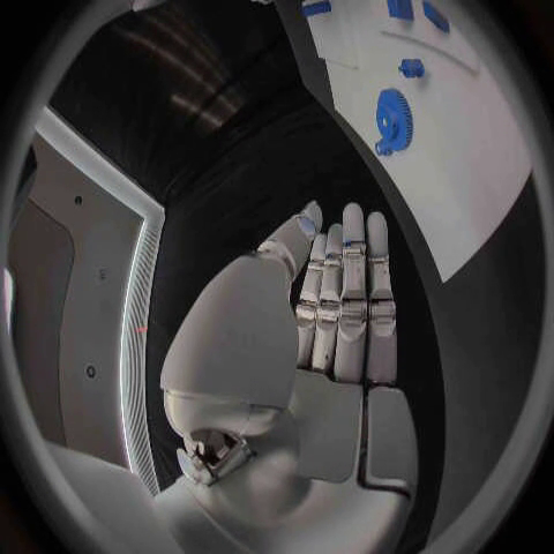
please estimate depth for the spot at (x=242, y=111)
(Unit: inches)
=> 42.4 inches
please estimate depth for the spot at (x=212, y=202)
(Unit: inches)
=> 46.4 inches
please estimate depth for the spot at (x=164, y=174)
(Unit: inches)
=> 54.8 inches
